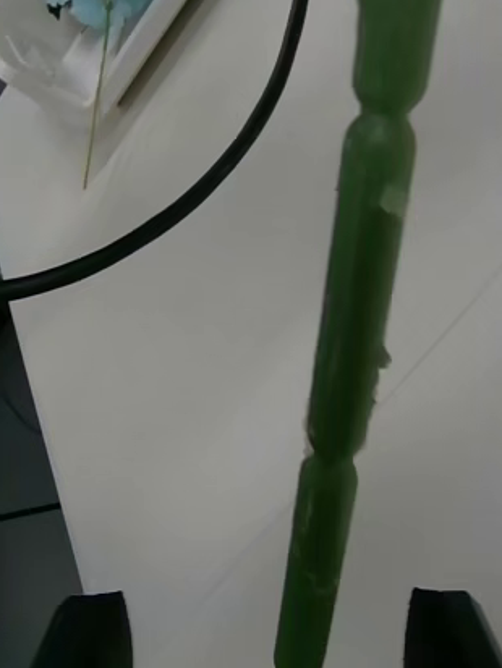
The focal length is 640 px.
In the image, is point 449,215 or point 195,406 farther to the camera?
point 195,406

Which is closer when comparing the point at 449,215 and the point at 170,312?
the point at 449,215

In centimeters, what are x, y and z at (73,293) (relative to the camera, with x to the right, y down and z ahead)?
(-16.3, -3.8, 58.5)

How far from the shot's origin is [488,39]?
343mm

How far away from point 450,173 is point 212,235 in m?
0.187

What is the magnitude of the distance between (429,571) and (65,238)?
487 millimetres

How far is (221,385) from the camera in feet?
1.339

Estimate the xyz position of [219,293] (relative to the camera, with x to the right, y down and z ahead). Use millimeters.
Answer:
(-22, -28, 439)

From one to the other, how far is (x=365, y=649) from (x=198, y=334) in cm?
22.4

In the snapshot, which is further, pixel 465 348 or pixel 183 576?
pixel 183 576

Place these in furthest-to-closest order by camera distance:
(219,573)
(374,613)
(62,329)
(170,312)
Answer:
1. (62,329)
2. (170,312)
3. (219,573)
4. (374,613)

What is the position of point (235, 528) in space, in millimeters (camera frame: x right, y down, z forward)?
(-9, 108, 363)

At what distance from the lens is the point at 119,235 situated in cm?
56.2

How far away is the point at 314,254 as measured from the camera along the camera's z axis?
0.386 metres

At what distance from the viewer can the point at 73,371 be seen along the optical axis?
1.777 feet

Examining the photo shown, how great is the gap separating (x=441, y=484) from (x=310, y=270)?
152 millimetres

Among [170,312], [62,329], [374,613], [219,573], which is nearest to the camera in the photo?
[374,613]

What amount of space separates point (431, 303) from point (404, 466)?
0.268 feet

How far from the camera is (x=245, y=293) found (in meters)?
0.419

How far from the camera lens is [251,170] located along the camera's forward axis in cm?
45.7

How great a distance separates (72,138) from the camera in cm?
70.7

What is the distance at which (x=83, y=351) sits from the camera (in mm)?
540
